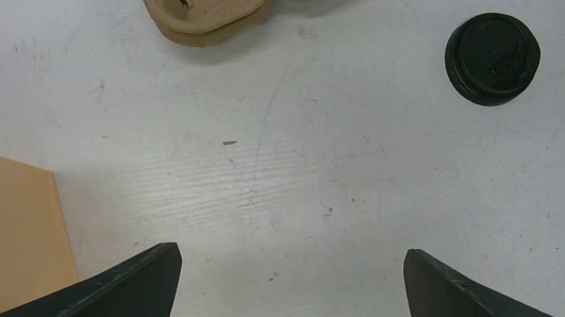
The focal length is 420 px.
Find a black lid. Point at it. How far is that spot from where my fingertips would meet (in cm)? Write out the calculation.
Where the fingertips would meet: pixel (290, 255), depth ≈ 14.9 cm
Black lid: pixel (492, 52), depth ≈ 40.4 cm
Forward = object depth - fingertip depth = 40.4 - 14.9 = 25.5 cm
Right of the fingertips ≈ 18.8 cm
Down from the fingertips ≈ -16.7 cm
Distance = √(forward² + right² + down²) = √(25.5² + 18.8² + (-16.7)²) = 35.8 cm
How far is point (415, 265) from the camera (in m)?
0.137
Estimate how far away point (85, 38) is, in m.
0.375
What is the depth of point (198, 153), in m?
0.384
